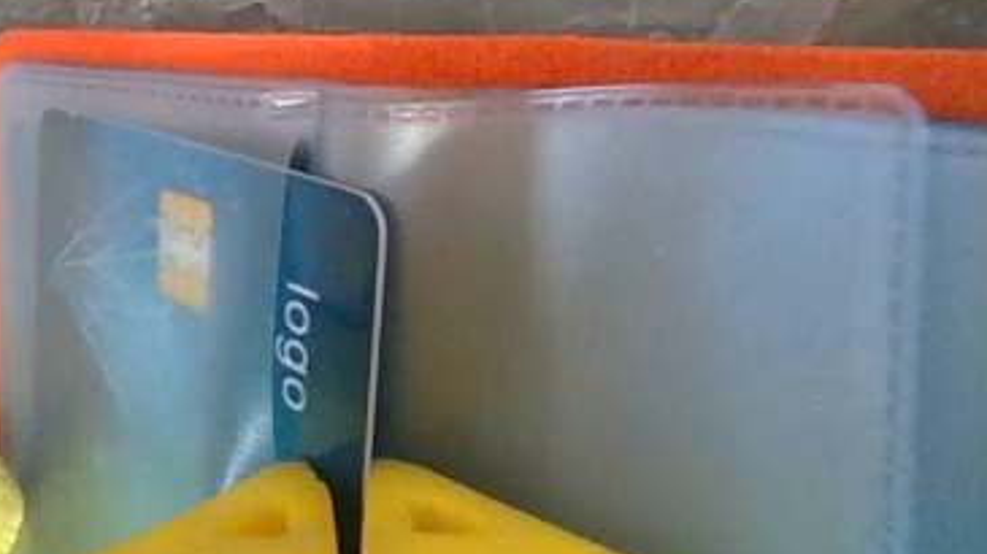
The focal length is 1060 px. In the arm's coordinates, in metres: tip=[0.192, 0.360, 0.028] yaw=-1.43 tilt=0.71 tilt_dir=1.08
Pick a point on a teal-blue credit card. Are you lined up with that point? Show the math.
Teal-blue credit card: at (212, 279)
Going straight down, the gripper lands at: (435, 475)
Offset right in the image ≈ -0.019 m
Offset up in the image ≈ 0.019 m
Image right, in the arm's axes = (cos(yaw), sin(yaw)) = (cos(-1.43), sin(-1.43)) = (0.140, -0.990)
Image up, in the arm's axes = (-sin(yaw), cos(yaw)) = (0.990, 0.140)
Move = offset right × image right + offset up × image up = -0.019 × (0.140, -0.990) + 0.019 × (0.990, 0.140) = (0.016, 0.021) m
Goal = tip + move = (0.192, 0.360) + (0.016, 0.021) = (0.208, 0.381) m
Distance to move = √(0.016² + 0.021²) = 0.026 m
Lined up (within 0.02 m)? 0.026 ≥ 0.02, so no
